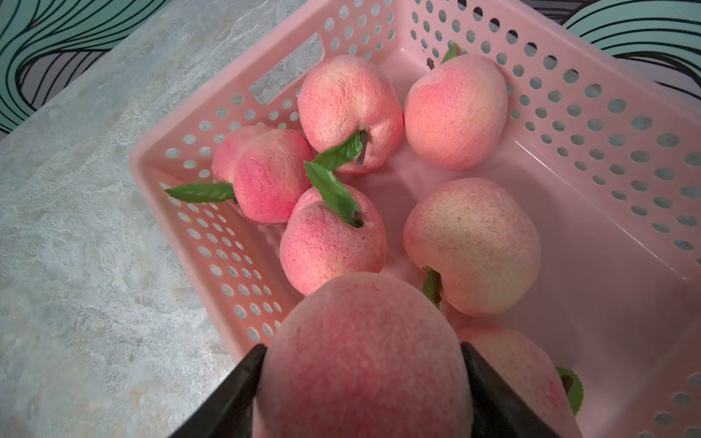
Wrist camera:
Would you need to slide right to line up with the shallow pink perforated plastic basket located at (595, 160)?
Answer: yes
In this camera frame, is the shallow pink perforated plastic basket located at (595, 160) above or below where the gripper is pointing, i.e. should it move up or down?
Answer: up
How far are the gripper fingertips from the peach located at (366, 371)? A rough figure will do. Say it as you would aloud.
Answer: thirty millimetres
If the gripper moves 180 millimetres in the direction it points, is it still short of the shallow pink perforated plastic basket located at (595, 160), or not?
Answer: no
